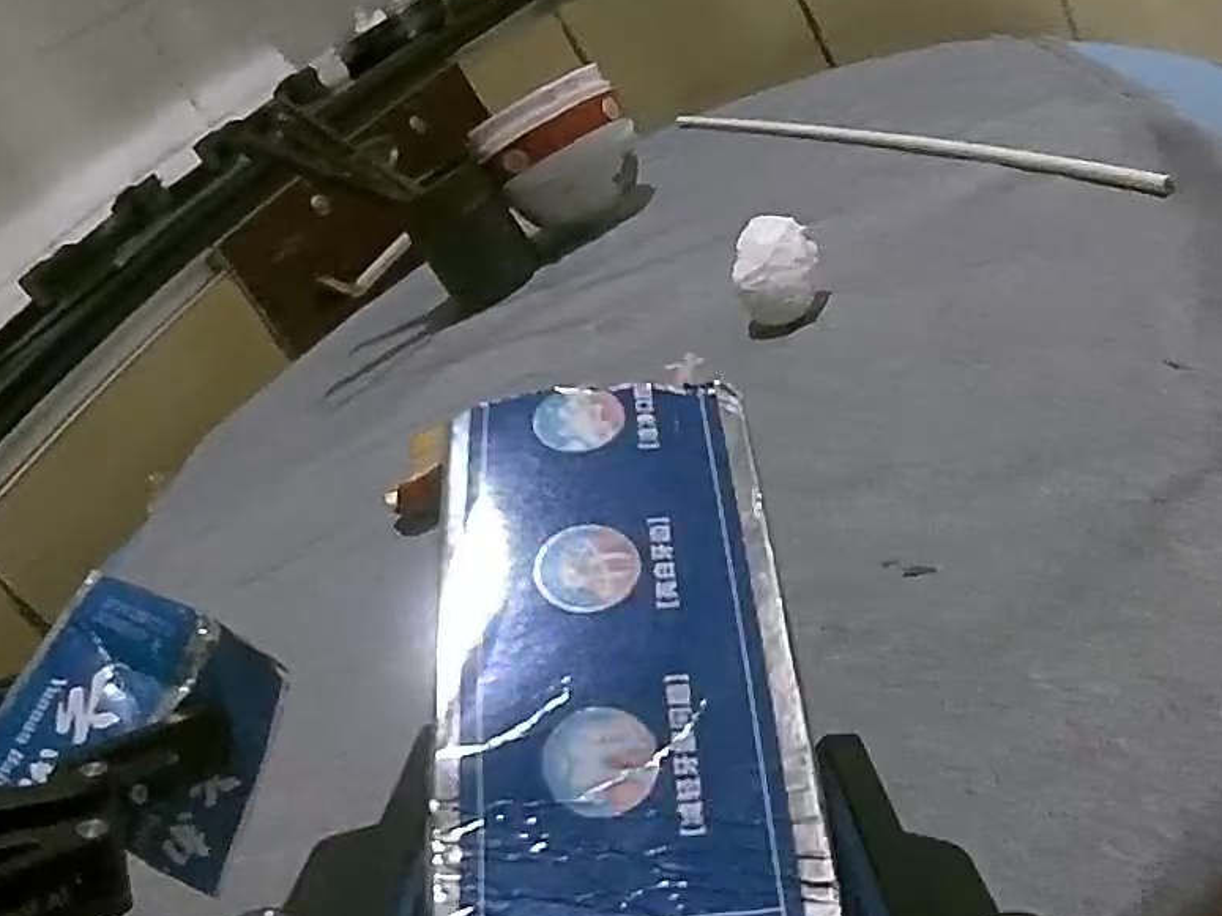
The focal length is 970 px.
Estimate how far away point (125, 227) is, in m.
1.10
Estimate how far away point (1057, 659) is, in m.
0.24
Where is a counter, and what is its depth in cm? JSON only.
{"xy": [1162, 521], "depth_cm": 25.6}
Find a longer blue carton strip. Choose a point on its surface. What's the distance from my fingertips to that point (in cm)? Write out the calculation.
Where the fingertips would meet: at (635, 761), depth ~ 12.9 cm
Longer blue carton strip: at (628, 692), depth ~ 11.2 cm
Forward = object depth - fingertip depth = 11.2 - 12.9 = -1.7 cm
Right of the fingertips ~ -0.1 cm
Down from the fingertips ~ -1.3 cm
Total distance = sqrt(forward**2 + right**2 + down**2) = sqrt((-1.7)**2 + (-0.1)**2 + (-1.3)**2) = 2.1 cm
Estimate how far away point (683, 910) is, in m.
0.09
